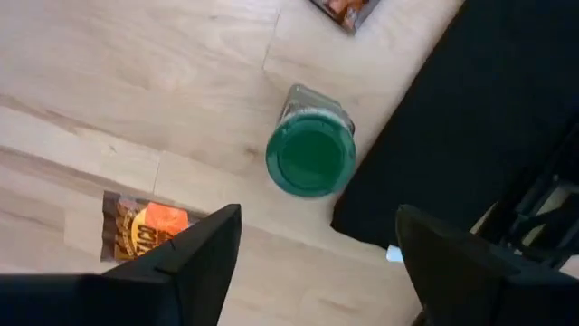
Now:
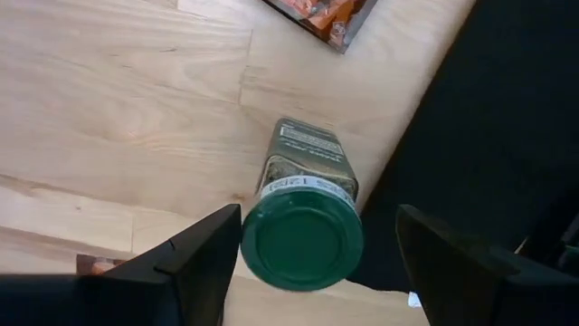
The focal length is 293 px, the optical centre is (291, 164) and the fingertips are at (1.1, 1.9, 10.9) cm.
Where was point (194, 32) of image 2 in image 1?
[233, 4]
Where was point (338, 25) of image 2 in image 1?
[351, 11]
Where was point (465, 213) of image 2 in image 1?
[441, 179]
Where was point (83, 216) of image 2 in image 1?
[116, 156]
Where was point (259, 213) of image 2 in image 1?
[283, 130]
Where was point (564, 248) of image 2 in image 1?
[517, 216]
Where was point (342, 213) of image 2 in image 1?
[343, 137]
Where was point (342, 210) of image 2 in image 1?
[343, 135]
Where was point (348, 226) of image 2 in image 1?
[347, 146]
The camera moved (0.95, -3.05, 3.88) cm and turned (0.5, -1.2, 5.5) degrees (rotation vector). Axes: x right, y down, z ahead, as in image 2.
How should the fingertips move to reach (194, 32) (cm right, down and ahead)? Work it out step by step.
Match in image 1: (233, 4)
Lens distortion: small
Corrected for the turn = (233, 4) rotated by (-0.5, 1.2, -5.5) degrees = (225, 14)
Parallax in x = 225 - 194 = 31 px
Pixels from centre = 225 - 291 = -66 px
Depth = (focal length * move right - pixels from centre * move ahead) / parallax = (293 * 0.95 - (-66) * 3.88) / 31 = (278.35 - (-256.08)) / 31 = 534.43 / 31 = 17.2 cm
Right of the camera = (x - centre x) * depth / focal length = (194 - 291) * 17.2 / 293 = -5.7 cm
Down from the camera = (y - centre y) * depth / focal length = (32 - 164) * 17.2 / 293 = -7.7 cm
From the fingertips = (right, down, depth) - fingertips = (-5.7, -7.7, 17.2) - (1.1, 1.9, 10.9) = (-6.8, -9.6, 6.3) cm
Between the fingers? no
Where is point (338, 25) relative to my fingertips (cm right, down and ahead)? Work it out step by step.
Match in image 1: (351, 11)
Lens distortion: small
Corrected for the turn = (351, 11) rotated by (-0.5, 1.2, -5.5) degrees = (342, 8)
Parallax in y = 8 - 25 = -17 px
Pixels from centre = 8 - 164 = -156 px
Depth = (focal length * move down - pixels from centre * move ahead) / parallax = (293 * (-3.05) - (-156) * 3.88) / (-17) = (-893.65 - (-605.28)) / (-17) = -288.37 / (-17) = 17.0 cm
Right of the camera = (x - centre x) * depth / focal length = (338 - 291) * 17.0 / 293 = 2.7 cm
Down from the camera = (y - centre y) * depth / focal length = (25 - 164) * 17.0 / 293 = -8.1 cm
From the fingertips = (right, down, depth) - fingertips = (2.7, -8.1, 17.0) - (1.1, 1.9, 10.9) = (1.6, -10.0, 6.1) cm
Between the fingers? no
